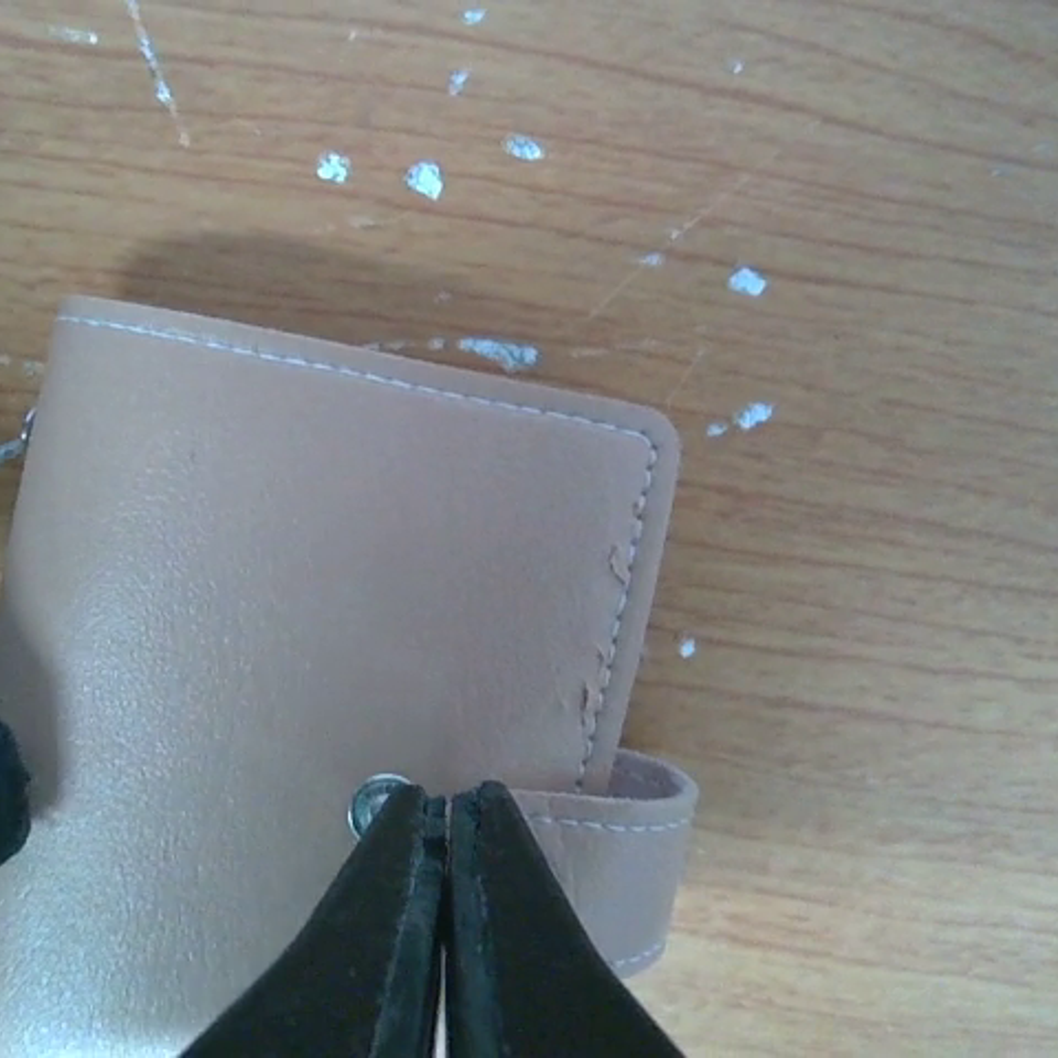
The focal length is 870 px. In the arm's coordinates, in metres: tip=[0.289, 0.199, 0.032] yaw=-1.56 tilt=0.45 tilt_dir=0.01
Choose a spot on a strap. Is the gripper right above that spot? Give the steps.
Strap: at (613, 847)
Where the gripper would land: (459, 755)
Gap right in the image ≈ 0.017 m
Gap up in the image ≈ -0.003 m
Image right, in the arm's axes = (cos(yaw), sin(yaw)) = (cos(-1.56), sin(-1.56)) = (0.011, -1.000)
Image up, in the arm's axes = (-sin(yaw), cos(yaw)) = (1.000, 0.011)
Move = gap right × image right + gap up × image up = 0.017 × (0.011, -1.000) + (-0.003) × (1.000, 0.011) = (-0.003, -0.017) m
Goal = tip + move = (0.289, 0.199) + (-0.003, -0.017) = (0.286, 0.182) m
Length of the move = √((-0.003)² + (-0.017)²) = 0.017 m
Lined up (within 0.02 m)? 0.017 < 0.02, so yes
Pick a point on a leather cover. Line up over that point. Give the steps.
Leather cover: at (309, 567)
Where the gripper would land: (459, 755)
Gap right in the image ≈ -0.016 m
Gap up in the image ≈ 0.028 m
Image right, in the arm's axes = (cos(yaw), sin(yaw)) = (cos(-1.56), sin(-1.56)) = (0.011, -1.000)
Image up, in the arm's axes = (-sin(yaw), cos(yaw)) = (1.000, 0.011)
Move = gap right × image right + gap up × image up = -0.016 × (0.011, -1.000) + 0.028 × (1.000, 0.011) = (0.028, 0.016) m
Goal = tip + move = (0.289, 0.199) + (0.028, 0.016) = (0.317, 0.215) m
Length of the move = √(0.028² + 0.016²) = 0.032 m
Lined up already (within 0.02 m)? 0.032 ≥ 0.02, so no
